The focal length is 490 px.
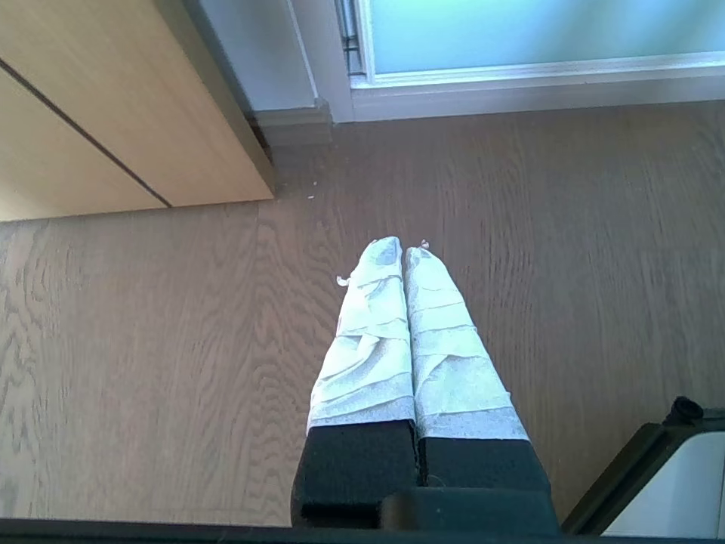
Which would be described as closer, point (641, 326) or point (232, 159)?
point (232, 159)

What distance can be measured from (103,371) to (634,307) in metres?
0.754

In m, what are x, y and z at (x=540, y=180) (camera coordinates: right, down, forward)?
(0.264, -0.135, 0.741)

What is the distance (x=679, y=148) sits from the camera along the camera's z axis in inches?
29.17

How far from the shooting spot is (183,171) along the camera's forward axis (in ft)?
2.070

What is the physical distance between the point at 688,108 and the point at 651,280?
0.928ft

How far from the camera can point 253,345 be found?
2.293 ft

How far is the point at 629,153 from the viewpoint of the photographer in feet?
2.440

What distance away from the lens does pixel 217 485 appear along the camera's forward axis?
655 mm

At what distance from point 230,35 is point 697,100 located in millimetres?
686

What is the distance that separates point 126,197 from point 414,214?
416mm

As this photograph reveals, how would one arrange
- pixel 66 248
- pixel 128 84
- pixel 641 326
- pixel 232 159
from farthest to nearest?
pixel 66 248, pixel 641 326, pixel 232 159, pixel 128 84

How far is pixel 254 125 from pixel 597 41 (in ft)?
1.585

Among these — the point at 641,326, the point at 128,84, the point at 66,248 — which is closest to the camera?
the point at 128,84

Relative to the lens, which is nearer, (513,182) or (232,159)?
(232,159)

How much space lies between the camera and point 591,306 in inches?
27.05

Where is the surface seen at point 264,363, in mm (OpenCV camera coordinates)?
(-138, 128, 692)

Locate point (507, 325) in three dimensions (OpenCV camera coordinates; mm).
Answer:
(200, 74, 687)

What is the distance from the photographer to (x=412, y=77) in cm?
72.1

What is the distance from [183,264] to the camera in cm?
73.6

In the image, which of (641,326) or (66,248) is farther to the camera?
(66,248)

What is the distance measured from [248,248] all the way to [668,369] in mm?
604

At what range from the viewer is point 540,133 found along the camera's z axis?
2.499 feet
